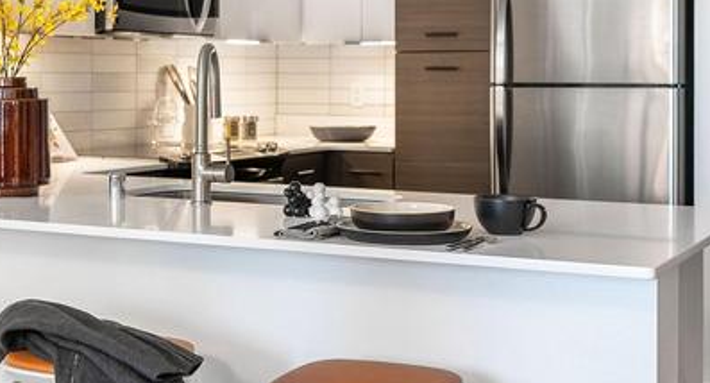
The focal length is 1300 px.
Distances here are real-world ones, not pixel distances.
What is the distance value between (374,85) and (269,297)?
366 cm

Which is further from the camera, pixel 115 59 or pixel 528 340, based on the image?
pixel 115 59

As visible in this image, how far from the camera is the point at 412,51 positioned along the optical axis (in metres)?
5.63

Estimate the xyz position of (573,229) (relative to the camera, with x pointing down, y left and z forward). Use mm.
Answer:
(81, -461, 2770)

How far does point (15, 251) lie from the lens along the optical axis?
314 cm

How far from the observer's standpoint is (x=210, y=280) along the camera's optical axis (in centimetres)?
292

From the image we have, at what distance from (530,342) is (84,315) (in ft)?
2.86

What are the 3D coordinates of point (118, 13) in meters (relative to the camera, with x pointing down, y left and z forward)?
(-0.67, 0.88, 4.83)

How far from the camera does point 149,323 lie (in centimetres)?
300

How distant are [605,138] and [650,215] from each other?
2081 millimetres

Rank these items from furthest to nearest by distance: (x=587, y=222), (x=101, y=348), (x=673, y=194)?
(x=673, y=194), (x=587, y=222), (x=101, y=348)

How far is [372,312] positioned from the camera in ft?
8.98

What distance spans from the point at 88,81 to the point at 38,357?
120 inches

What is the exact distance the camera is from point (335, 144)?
6.12 m

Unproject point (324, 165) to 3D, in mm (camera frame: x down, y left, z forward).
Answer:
(-120, 141, 6015)

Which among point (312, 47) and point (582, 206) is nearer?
point (582, 206)

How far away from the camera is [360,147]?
5.96 m

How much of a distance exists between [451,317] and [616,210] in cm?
67

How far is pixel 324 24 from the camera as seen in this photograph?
6150mm

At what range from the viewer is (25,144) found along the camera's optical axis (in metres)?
3.30

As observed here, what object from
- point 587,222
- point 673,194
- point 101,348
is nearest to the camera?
point 101,348

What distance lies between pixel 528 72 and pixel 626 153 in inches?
19.8
